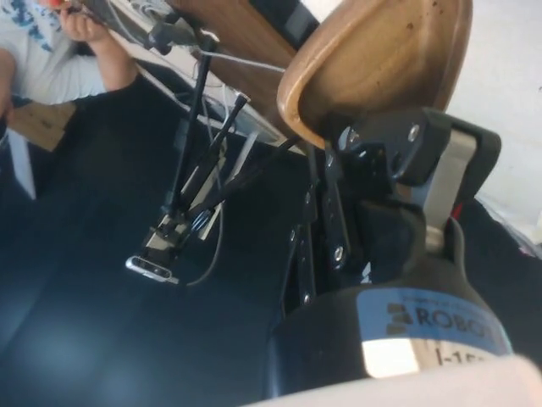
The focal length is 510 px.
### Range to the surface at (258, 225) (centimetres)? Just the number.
161

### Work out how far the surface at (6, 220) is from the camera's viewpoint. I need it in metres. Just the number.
2.94

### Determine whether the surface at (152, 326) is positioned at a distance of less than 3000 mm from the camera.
Yes

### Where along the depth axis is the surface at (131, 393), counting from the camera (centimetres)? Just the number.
174

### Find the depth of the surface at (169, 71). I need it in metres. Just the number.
1.45

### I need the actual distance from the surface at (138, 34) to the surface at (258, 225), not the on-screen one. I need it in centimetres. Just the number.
66

